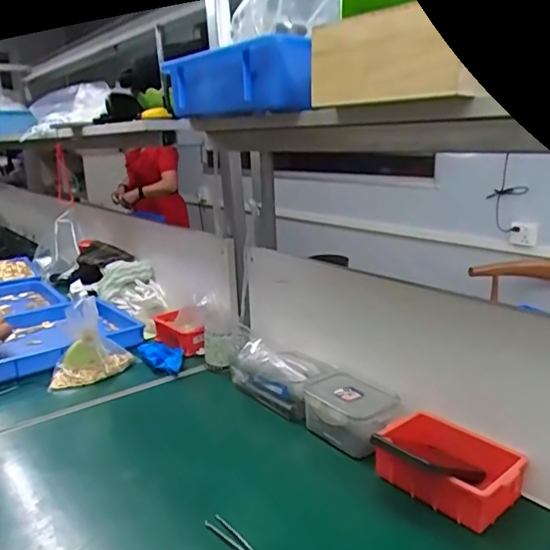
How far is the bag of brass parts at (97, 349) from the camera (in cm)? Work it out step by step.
Opposite edges: (90, 296), (90, 384)
Real span ≈ 16.1 cm
Span in pixels = 384 - 296 = 88 px
Focal length ≈ 520 px
Depth = focal length × real span / span in pixels = 520 × 16.1 / 88 = 95.1 cm
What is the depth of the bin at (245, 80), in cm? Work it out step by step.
Opposite edges: (161, 70), (311, 61)
Real span ≈ 19.2 cm
Span in pixels = √((311 - 161)² + (70 - 61)²) = 150 px
Depth = focal length × real span / span in pixels = 520 × 19.2 / 150 = 66.6 cm
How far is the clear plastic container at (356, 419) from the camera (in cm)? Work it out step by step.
Opposite edges: (306, 386), (379, 430)
Real span ≈ 11.8 cm
Span in pixels = √((379 - 306)² + (430 - 386)²) = 85 px
Depth = focal length × real span / span in pixels = 520 × 11.8 / 85 = 72.2 cm
